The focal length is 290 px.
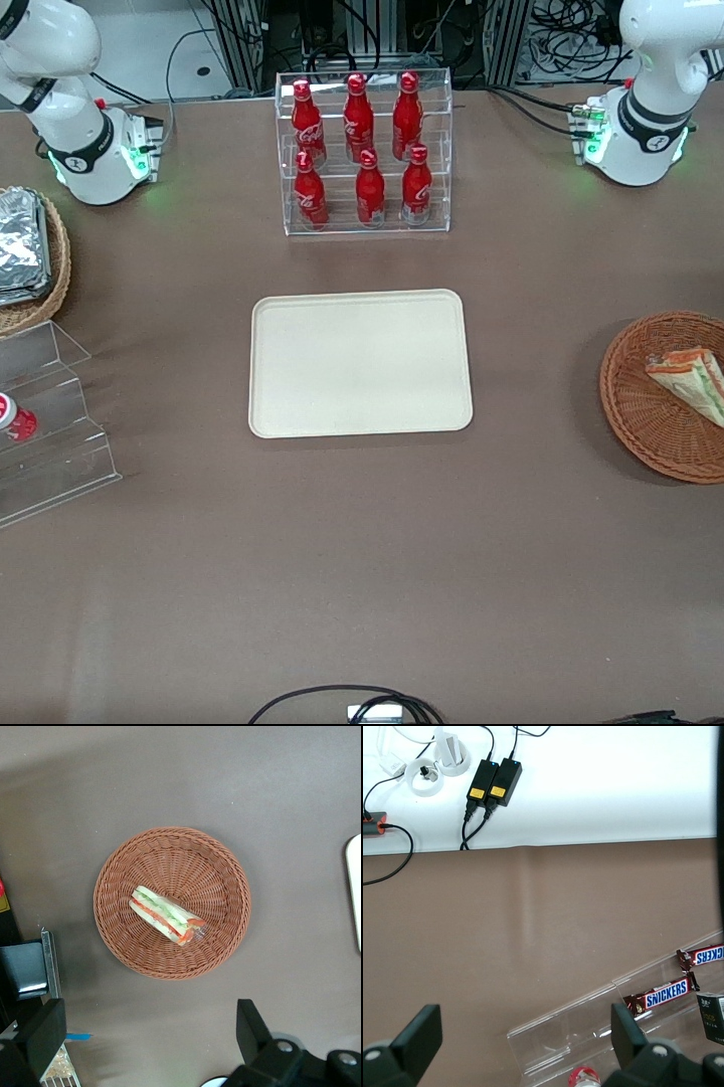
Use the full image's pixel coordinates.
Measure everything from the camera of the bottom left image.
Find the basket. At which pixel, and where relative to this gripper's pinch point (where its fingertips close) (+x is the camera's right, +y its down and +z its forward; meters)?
(223,869), offset (0.094, -0.124, 0.386)

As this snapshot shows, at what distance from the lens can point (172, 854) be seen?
0.561 meters

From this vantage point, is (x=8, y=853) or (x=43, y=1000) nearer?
(x=8, y=853)

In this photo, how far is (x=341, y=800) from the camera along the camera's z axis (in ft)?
1.813

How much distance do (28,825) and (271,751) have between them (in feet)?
1.580

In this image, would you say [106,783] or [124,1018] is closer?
[106,783]

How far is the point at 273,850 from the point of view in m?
0.573

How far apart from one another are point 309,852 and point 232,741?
0.253 metres

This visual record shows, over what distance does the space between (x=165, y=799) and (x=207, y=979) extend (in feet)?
1.256

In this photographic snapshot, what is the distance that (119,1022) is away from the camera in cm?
66.3

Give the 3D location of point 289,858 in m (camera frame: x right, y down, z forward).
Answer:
(0.215, -0.095, 0.577)

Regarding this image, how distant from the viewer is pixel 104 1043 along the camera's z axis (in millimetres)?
676

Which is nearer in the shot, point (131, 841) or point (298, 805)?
point (131, 841)

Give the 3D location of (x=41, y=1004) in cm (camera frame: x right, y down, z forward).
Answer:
(-31.1, 22.0, 64.1)

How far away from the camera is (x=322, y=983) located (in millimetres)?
637

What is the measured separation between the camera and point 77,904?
1.968 ft

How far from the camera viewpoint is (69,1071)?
0.665 m

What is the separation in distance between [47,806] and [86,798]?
0.257 feet
